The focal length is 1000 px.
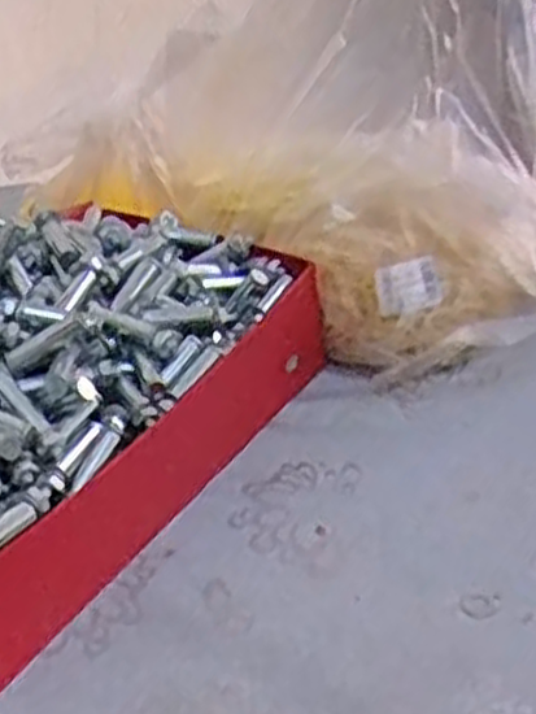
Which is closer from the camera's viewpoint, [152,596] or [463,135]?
[152,596]

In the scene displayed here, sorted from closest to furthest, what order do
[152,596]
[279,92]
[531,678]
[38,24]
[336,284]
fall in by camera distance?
[531,678], [152,596], [336,284], [279,92], [38,24]

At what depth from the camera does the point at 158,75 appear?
66.7cm

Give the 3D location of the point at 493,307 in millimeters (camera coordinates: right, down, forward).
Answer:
(139, -30, 634)

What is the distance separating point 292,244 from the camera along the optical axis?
62.4cm

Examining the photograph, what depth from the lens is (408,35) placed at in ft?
2.089

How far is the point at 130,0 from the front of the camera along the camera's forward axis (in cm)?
112.0

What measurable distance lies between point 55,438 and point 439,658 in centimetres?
20.9

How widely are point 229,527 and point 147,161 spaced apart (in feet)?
0.889

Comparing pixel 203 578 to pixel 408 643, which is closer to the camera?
pixel 408 643

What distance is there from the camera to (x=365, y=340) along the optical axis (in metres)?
0.619

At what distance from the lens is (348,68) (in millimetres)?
654

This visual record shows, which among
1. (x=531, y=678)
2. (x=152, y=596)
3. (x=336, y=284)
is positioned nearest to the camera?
(x=531, y=678)

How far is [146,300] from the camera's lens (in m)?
0.562

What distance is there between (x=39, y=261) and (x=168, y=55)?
0.174 m

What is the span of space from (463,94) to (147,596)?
355mm

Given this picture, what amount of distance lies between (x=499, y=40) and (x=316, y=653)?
1.215ft

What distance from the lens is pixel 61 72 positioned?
107.4 centimetres

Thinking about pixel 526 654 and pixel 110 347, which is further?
pixel 110 347

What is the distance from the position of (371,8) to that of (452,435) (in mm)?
267

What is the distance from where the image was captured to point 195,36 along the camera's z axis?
0.642 metres

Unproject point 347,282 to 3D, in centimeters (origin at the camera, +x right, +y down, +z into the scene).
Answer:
(4.6, -4.3, 60.1)

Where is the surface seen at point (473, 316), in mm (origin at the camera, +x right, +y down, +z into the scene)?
(126, -25, 631)
